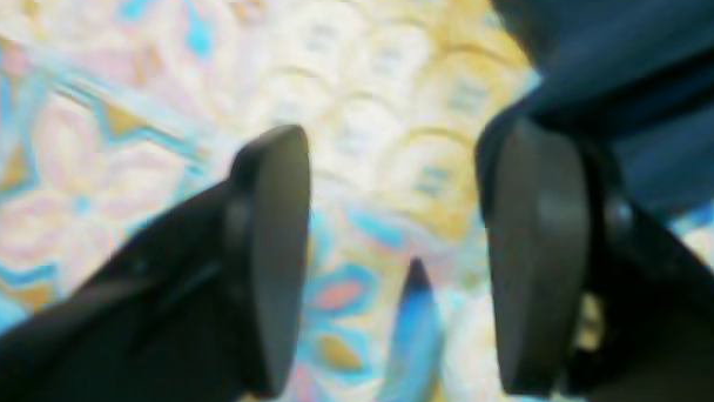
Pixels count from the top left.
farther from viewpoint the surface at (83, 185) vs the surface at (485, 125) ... The surface at (83, 185).
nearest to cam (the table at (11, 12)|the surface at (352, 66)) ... The surface at (352, 66).
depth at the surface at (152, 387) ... 77 millimetres.
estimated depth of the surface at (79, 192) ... 238 millimetres.
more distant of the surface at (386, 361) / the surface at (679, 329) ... The surface at (386, 361).
